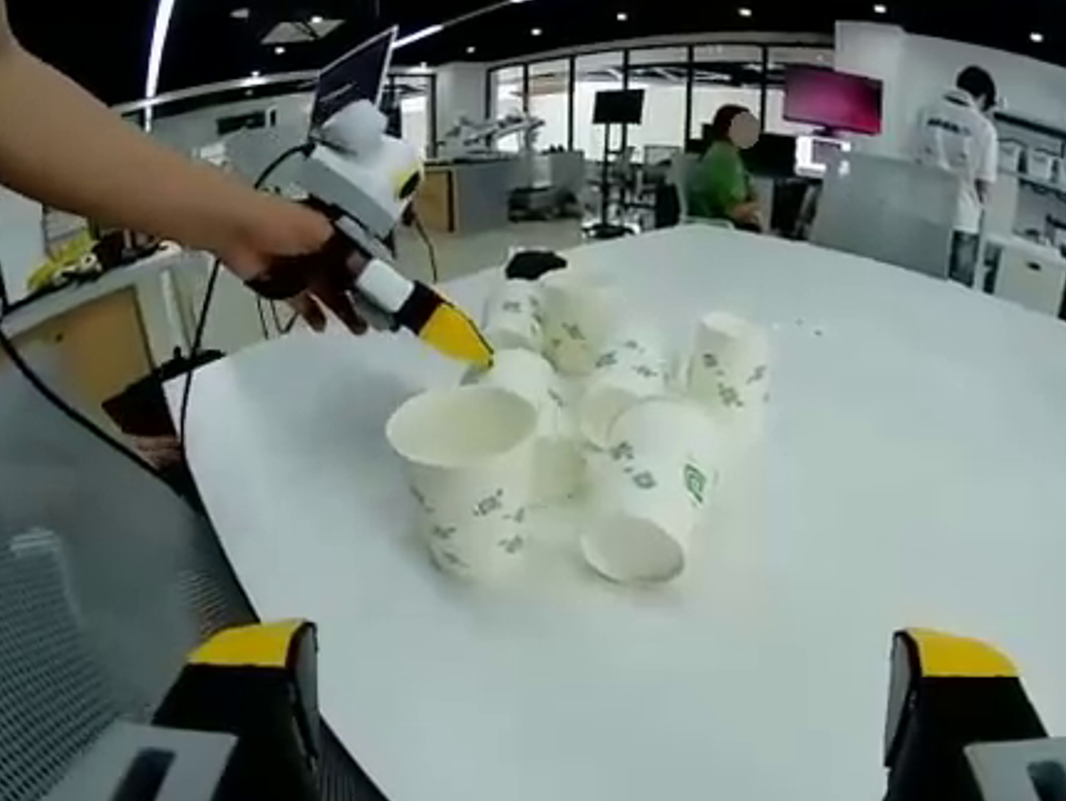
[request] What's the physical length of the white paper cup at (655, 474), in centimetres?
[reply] 9.8 cm
